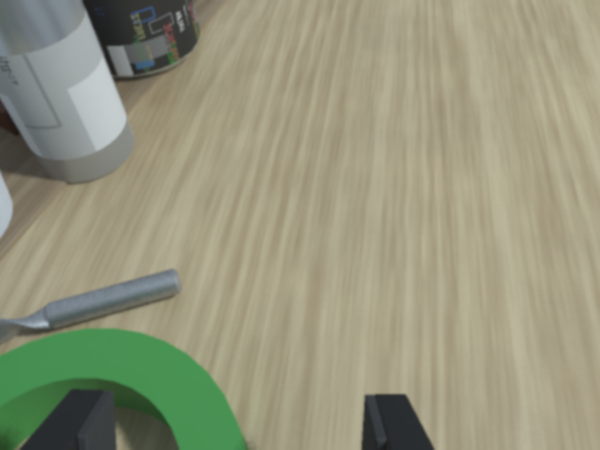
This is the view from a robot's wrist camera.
which one is more distant the bottle seen at (50, 81) or pixel (333, 136)
A) the bottle seen at (50, 81)
B) pixel (333, 136)
-> B
Work out how far pixel (254, 276) is from the camera's viewpoint.
A) 22.5 centimetres
B) 43.8 centimetres
-> A
How far from the camera would you say pixel (365, 133) is?
A) 60.0 centimetres
B) 27.8 centimetres
C) 129.6 centimetres
-> B
distance camera pixel (485, 23)
A) 10.7 centimetres
B) 18.9 centimetres
C) 6.0 centimetres
D) 33.6 centimetres
-> D
What depth would a depth sensor at the camera report for pixel (108, 35)?
A) 29.4 centimetres
B) 61.2 centimetres
-> A
Say how far pixel (365, 133) is from the bottle seen at (50, 81).
A) 14.7 centimetres
B) 22.1 centimetres
-> A
How far from the camera would you say pixel (218, 378) is?
A) 6.8 centimetres
B) 19.7 centimetres
C) 33.7 centimetres
D) 11.6 centimetres
-> B
